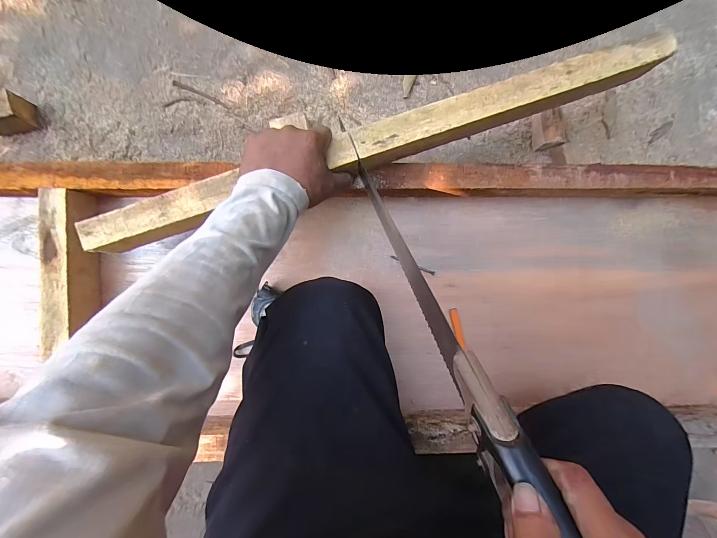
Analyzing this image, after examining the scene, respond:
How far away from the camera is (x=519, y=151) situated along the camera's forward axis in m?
0.56

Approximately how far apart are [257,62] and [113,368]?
1.760 ft

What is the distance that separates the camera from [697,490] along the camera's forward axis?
1.980 feet

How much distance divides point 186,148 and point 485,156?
1.666ft

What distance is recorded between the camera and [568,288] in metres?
0.51

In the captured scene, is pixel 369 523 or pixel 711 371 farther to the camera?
pixel 711 371

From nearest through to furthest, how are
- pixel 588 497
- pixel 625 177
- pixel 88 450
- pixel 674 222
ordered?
pixel 88 450 < pixel 588 497 < pixel 625 177 < pixel 674 222

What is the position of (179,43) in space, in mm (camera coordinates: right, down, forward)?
(-296, -373, 533)

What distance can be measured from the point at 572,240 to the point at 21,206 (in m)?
0.84

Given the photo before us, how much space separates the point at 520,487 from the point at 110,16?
81.1 cm

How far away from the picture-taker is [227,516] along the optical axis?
285mm

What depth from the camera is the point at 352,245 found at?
49.9cm

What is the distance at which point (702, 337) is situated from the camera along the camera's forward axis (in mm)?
525

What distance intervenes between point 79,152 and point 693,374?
105.3cm

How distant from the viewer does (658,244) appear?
1.694 feet

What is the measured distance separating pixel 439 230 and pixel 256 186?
29.7 cm

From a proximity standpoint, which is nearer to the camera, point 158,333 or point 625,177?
point 158,333

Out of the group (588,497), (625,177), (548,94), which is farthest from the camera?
(625,177)

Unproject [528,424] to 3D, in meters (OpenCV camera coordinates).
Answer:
(0.217, 0.198, 0.412)

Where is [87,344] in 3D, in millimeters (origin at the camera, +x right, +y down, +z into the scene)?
(-153, 43, 182)

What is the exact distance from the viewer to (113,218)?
1.229 ft

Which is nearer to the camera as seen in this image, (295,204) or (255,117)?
(295,204)

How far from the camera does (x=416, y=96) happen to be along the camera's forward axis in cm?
55.4
